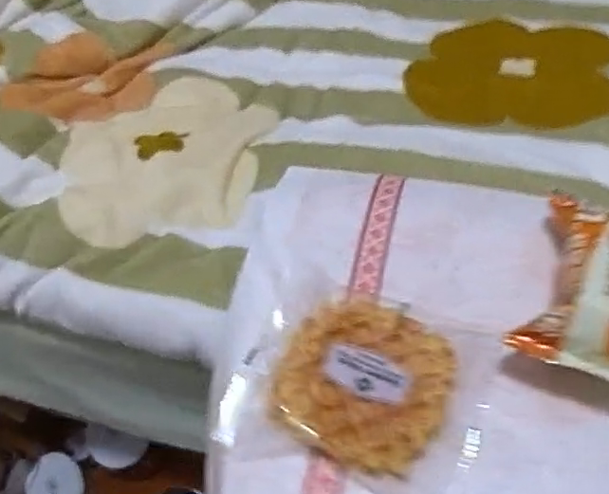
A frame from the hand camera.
what's the gap in depth from the surface at <72, 243> to the green-striped flowered quilt near <365, 63>
Answer:
16 cm
What's the distance to the round orange cracker near <360, 390> from the camera position?
Answer:
27 cm
Could you check which is nearer to the camera, the surface at <562, 172> or the surface at <545, 65>?
Answer:
the surface at <562, 172>
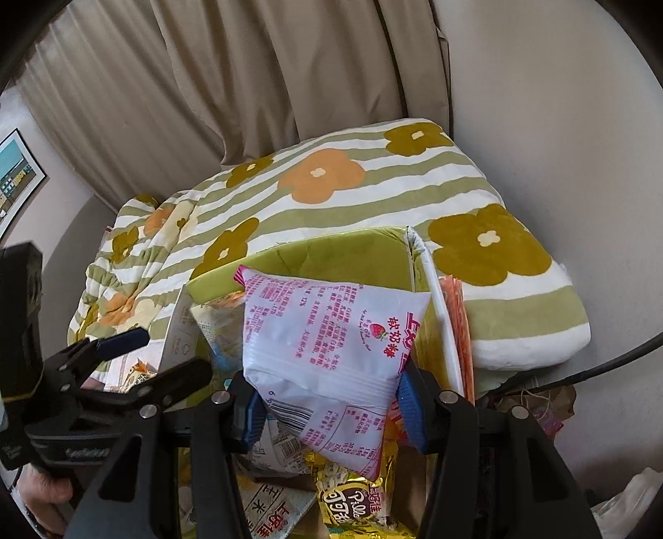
what's the gap in depth from the box near <332, 253> to the surface at <268, 96>
Answer:
68 cm
What's the distance to the gold packet near <356, 502> from the camera position?
Answer:
15 cm
Could you check which is nearer to the camera, the surface at <275, 117> or the surface at <502, 197>?
Answer:
the surface at <502, 197>
